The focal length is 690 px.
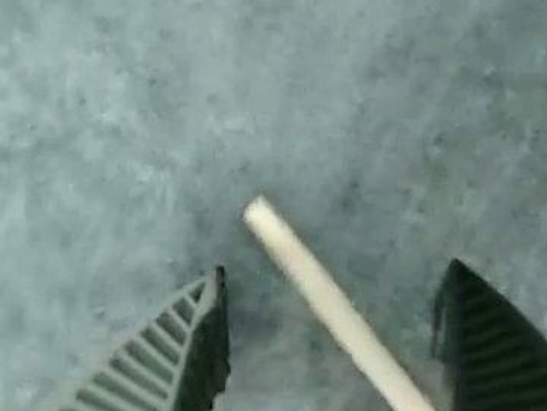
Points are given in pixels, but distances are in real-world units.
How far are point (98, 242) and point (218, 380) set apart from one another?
0.031 meters

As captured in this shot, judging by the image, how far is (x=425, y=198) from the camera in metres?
0.121

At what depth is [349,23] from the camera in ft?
0.364

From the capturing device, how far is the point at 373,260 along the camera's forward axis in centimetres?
12.3

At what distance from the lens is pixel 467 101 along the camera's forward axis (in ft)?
0.384

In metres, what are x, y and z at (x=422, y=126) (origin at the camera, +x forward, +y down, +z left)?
(0.117, -0.014, -0.026)

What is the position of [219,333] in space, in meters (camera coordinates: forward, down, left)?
(0.117, 0.022, 0.009)

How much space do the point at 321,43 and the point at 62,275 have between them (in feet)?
0.192

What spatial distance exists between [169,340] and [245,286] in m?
0.021

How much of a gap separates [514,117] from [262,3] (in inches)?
1.89

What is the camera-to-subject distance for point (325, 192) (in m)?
0.119

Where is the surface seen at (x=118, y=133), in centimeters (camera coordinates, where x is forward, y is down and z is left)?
(11.2, -1.2, 2.5)

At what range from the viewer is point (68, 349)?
4.79 inches

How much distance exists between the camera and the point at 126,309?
0.395ft

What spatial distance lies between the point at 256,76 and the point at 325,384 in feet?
0.192

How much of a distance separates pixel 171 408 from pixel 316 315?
0.039 m

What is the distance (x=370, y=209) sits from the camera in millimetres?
120

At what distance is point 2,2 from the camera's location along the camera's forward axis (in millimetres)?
105
